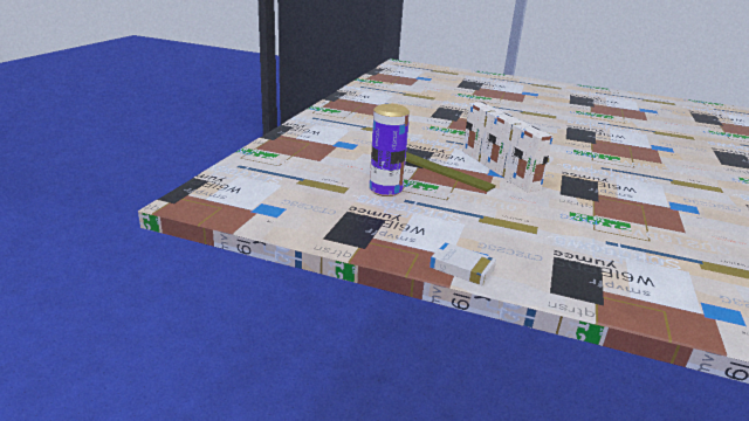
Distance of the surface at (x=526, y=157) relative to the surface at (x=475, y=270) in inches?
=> 12 inches.
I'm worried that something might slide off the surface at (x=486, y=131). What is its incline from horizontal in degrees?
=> 90°.
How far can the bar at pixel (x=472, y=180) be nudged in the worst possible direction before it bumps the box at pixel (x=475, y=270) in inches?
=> 8 inches.
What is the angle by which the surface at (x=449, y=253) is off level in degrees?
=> 0°.
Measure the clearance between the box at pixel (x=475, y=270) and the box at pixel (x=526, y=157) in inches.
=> 10 inches.
